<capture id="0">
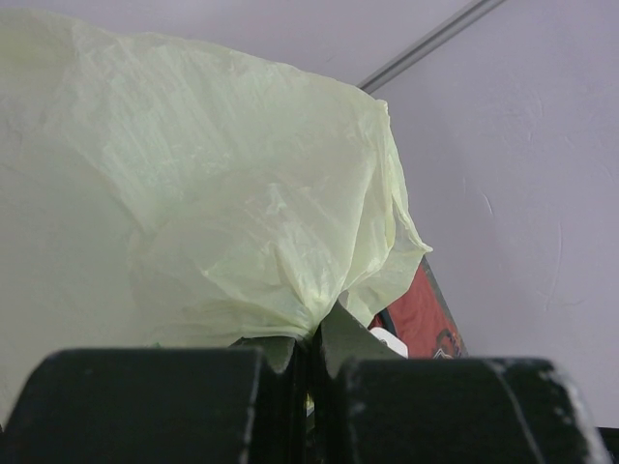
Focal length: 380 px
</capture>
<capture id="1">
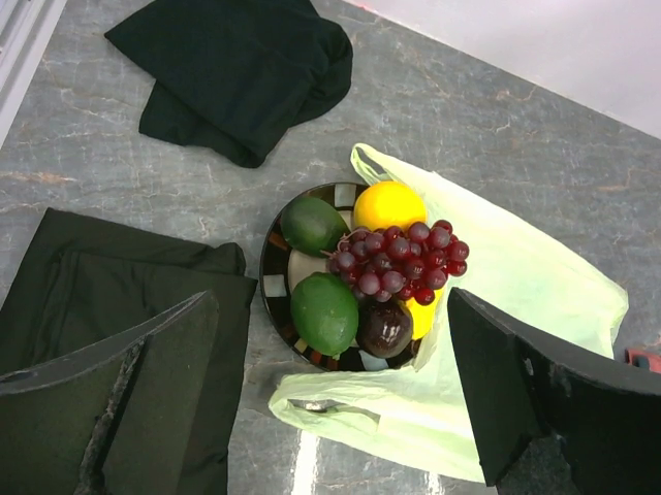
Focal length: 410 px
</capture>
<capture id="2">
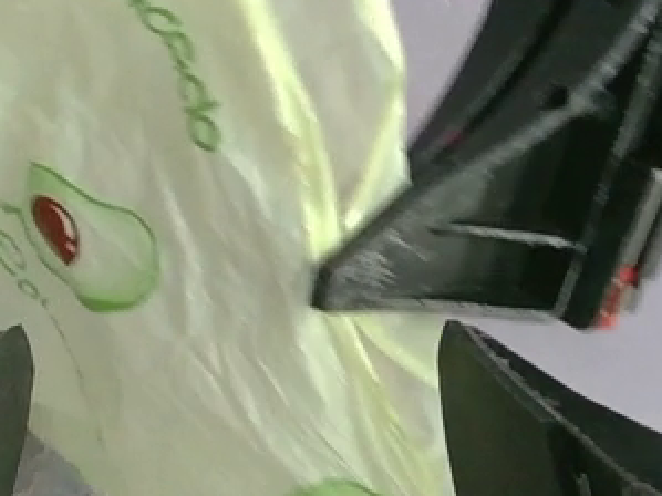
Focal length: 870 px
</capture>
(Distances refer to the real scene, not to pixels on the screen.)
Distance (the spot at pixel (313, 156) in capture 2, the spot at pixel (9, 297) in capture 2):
126 millimeters
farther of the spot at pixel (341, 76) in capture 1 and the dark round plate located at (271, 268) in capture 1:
The spot at pixel (341, 76) in capture 1
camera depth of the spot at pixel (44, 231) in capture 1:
373 millimeters
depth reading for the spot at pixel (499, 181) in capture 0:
791 millimeters
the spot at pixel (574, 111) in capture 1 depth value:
719 millimeters
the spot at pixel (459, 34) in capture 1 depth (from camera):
632 millimeters
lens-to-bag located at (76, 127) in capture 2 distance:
232 millimeters
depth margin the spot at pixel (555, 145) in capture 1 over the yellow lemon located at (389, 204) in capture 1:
253 millimeters
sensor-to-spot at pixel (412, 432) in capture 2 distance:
236 millimeters
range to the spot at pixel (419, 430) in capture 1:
426 millimeters
